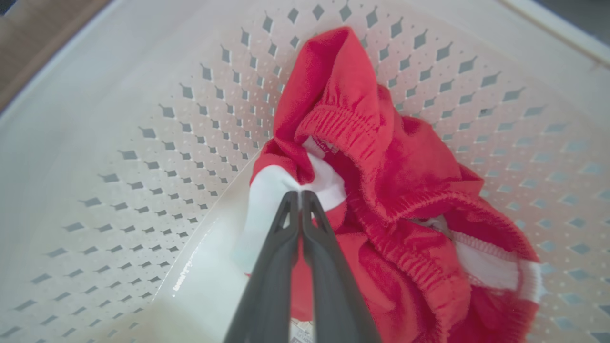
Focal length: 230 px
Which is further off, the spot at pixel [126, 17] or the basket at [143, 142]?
The basket at [143, 142].

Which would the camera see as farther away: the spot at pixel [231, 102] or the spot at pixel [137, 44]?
The spot at pixel [231, 102].

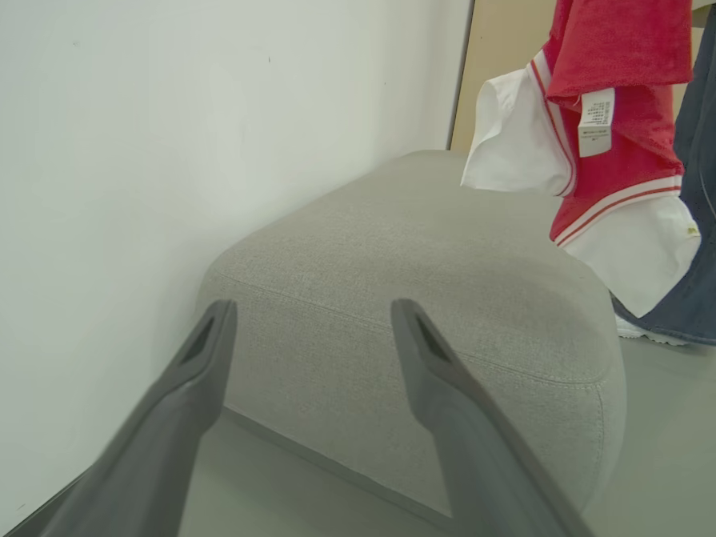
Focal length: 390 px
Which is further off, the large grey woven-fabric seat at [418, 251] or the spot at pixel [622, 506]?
The spot at pixel [622, 506].

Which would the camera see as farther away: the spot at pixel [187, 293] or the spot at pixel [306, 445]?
The spot at pixel [187, 293].

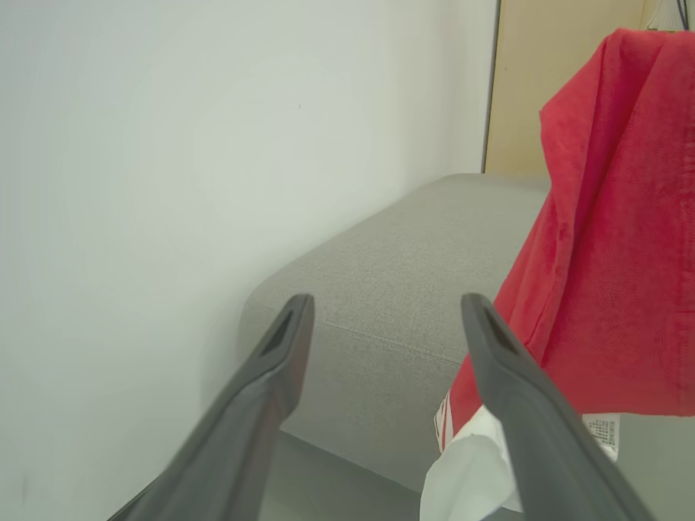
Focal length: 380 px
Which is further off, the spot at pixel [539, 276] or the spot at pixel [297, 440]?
The spot at pixel [297, 440].

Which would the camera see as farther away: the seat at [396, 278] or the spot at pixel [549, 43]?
The spot at pixel [549, 43].

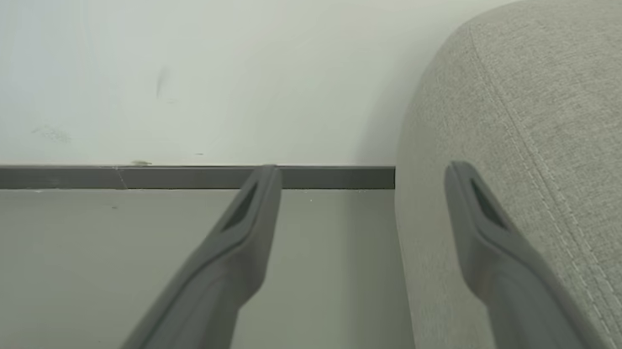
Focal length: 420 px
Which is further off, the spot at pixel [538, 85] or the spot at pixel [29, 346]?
The spot at pixel [29, 346].

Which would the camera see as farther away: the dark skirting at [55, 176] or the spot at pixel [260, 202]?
The dark skirting at [55, 176].

